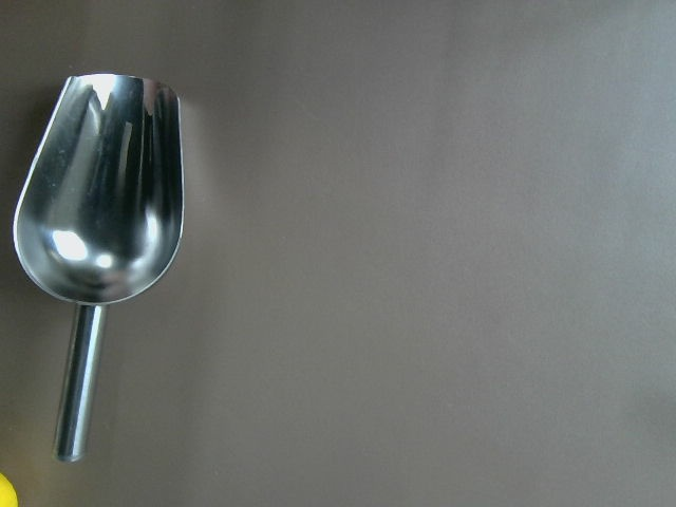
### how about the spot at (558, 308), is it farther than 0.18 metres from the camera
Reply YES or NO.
YES

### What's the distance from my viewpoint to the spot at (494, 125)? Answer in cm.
34.5 centimetres

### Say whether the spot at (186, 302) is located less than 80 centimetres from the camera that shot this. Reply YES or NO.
YES

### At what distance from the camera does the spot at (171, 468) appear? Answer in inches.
14.0 inches

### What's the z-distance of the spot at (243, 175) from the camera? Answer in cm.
33.7 centimetres

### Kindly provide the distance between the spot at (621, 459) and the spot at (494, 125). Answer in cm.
27.9 centimetres

